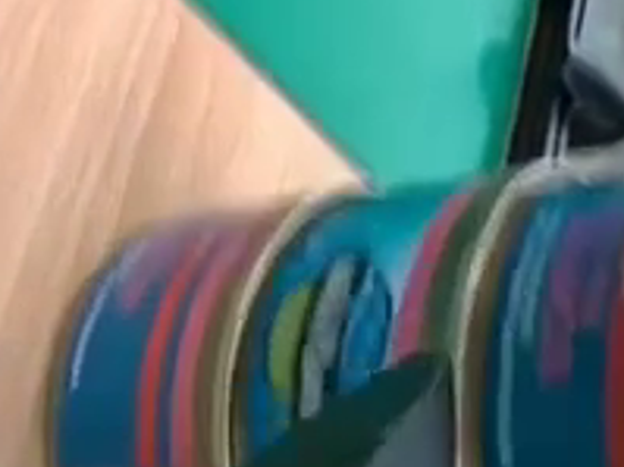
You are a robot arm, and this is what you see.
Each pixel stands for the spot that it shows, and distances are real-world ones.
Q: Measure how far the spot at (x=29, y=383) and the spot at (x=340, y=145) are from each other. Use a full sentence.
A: Measured in 3D, the distance from the spot at (x=29, y=383) to the spot at (x=340, y=145) is 0.179 metres.
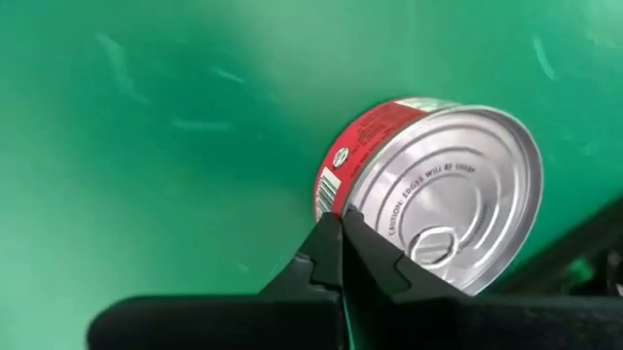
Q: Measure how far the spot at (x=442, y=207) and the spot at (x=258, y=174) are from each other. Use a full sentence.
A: Measured in 3D, the distance from the spot at (x=442, y=207) to the spot at (x=258, y=174) is 0.071 metres.
